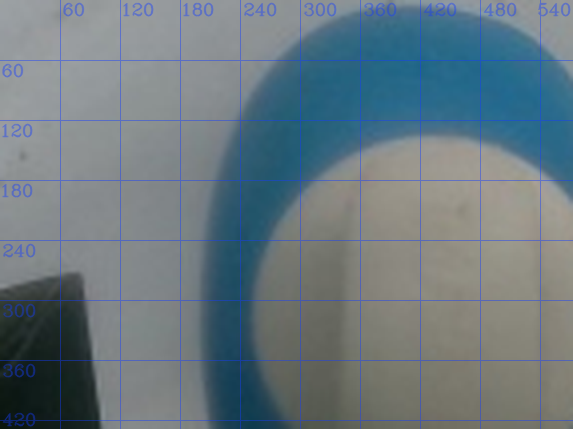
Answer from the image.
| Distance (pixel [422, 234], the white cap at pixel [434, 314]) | 0.7 centimeters |
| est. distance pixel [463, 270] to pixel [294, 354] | 1.7 centimeters |
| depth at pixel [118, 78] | 27.0 centimeters |
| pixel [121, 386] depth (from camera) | 27.1 centimeters |
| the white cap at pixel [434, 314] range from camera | 7.0 centimeters |
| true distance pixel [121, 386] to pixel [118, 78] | 9.3 centimeters |
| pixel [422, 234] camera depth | 6.9 centimeters |
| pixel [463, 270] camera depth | 6.9 centimeters |
